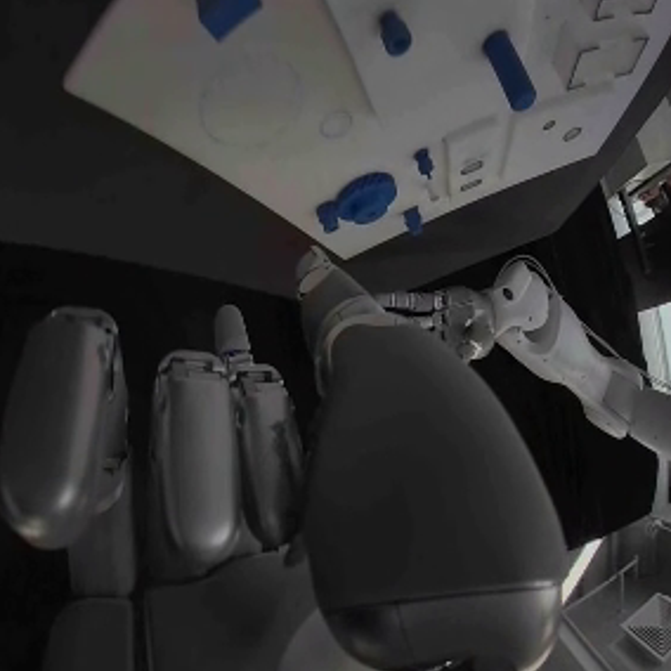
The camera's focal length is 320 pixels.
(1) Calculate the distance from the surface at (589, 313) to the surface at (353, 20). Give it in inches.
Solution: Close to 65.9 inches.
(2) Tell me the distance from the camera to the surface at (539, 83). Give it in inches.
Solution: I'd estimate 7.9 inches.
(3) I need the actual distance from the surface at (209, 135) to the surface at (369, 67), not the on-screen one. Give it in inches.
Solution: I'd say 4.0 inches.
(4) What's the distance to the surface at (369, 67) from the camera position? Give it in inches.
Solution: Around 5.9 inches.
